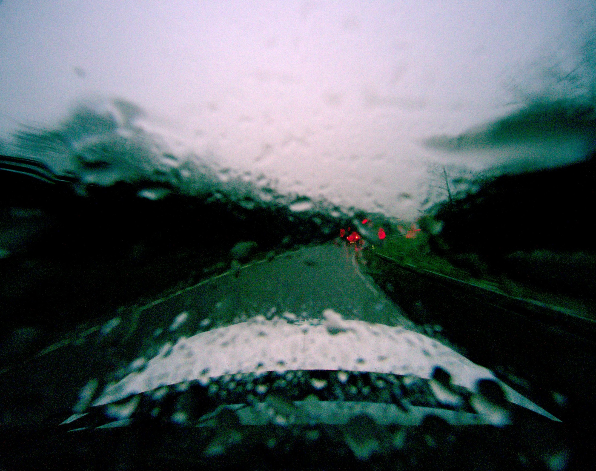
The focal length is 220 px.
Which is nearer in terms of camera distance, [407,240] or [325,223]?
[407,240]

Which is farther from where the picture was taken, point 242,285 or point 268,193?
point 268,193

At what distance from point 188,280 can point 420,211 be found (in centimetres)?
3623

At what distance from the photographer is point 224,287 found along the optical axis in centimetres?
596

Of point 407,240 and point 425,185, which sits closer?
point 425,185

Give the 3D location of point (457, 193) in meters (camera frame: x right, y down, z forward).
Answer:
(14.99, -3.81, 21.46)

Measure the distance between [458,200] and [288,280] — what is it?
25.1 metres

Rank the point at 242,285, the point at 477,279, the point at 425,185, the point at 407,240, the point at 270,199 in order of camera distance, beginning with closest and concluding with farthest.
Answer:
the point at 477,279 < the point at 242,285 < the point at 425,185 < the point at 270,199 < the point at 407,240

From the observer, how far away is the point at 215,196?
20.7 metres

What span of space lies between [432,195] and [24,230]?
30.3 m

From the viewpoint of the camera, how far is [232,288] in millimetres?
5949

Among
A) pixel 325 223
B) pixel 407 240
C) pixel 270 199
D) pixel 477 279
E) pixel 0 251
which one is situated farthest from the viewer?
pixel 325 223

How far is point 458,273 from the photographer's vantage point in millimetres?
5839

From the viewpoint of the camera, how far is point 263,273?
8182 mm

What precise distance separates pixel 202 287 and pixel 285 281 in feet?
7.77

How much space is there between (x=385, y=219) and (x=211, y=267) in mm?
9191

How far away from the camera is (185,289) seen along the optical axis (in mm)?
5944

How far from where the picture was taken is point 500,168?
11.6 metres

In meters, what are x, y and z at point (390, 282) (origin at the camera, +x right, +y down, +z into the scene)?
(2.61, 1.42, 6.56)

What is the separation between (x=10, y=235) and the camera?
10488 millimetres

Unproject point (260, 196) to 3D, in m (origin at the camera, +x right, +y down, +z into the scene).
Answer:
(-5.55, -4.97, 29.56)

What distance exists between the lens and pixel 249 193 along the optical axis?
25513 millimetres

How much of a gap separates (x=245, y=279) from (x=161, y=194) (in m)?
15.9
